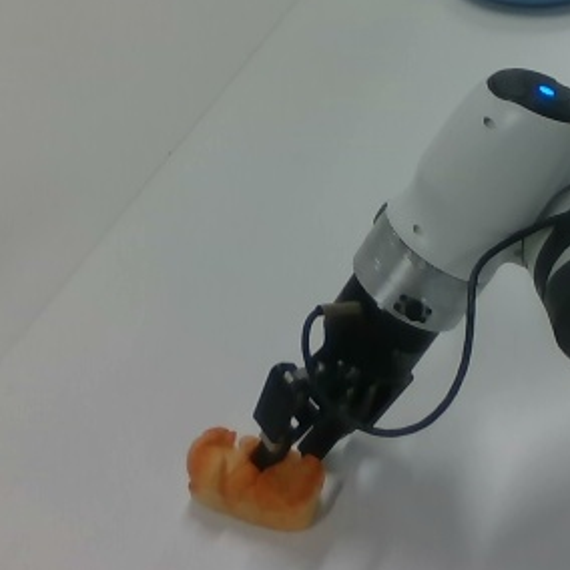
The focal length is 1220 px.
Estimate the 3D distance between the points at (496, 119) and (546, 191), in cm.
6.0
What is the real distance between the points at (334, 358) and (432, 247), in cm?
11.6
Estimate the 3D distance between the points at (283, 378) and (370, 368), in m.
0.060
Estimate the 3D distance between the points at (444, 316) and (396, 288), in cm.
3.9
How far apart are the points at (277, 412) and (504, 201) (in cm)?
22.1
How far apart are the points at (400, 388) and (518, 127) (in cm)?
26.5
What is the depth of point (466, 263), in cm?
79.8
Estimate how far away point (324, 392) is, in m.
0.864
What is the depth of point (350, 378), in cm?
87.3
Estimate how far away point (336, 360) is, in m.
0.849
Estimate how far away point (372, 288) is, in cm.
82.1
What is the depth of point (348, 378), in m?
0.871
